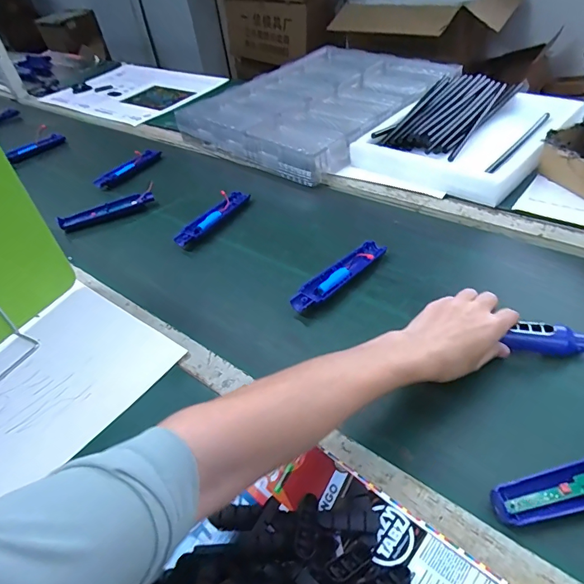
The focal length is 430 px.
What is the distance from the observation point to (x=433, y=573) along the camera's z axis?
1.045 feet

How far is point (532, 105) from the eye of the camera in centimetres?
83.8

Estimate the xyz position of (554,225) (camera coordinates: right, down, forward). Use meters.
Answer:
(0.384, -0.097, 0.619)

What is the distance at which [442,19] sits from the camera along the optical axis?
1.689 meters

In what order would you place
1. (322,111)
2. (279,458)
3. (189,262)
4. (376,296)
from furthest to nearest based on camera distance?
(322,111), (189,262), (376,296), (279,458)

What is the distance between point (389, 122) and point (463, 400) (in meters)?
0.599

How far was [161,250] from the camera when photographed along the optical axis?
76.9 centimetres

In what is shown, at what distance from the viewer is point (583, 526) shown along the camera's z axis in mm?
362

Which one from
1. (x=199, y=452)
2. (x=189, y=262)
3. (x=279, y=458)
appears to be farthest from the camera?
(x=189, y=262)

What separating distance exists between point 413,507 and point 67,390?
1.309ft

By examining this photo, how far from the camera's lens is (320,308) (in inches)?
22.21

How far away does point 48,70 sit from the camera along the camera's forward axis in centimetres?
191.5

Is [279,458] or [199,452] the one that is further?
[279,458]

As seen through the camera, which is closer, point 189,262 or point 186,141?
point 189,262

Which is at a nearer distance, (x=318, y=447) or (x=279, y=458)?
(x=279, y=458)

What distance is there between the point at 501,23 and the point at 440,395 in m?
1.895

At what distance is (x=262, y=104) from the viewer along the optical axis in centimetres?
102.3

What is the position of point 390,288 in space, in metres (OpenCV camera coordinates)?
(0.137, -0.005, 0.589)

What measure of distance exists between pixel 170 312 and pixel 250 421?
518mm

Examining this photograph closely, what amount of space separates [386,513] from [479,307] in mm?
217

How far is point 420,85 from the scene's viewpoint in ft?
3.297

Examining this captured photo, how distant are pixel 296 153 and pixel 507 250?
0.407 m

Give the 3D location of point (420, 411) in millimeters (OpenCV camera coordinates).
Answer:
(138, 128, 455)
